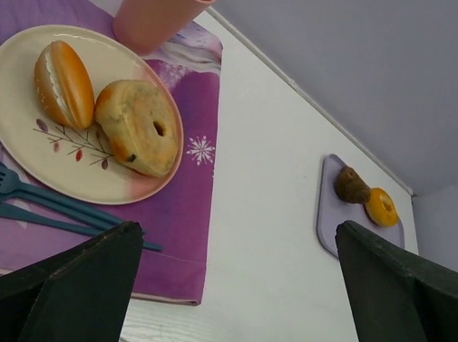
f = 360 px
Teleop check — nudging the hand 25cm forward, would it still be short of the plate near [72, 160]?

no

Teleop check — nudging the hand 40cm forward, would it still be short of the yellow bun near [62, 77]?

no

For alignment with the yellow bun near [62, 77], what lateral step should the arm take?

left: 16.6cm

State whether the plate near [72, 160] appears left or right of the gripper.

left

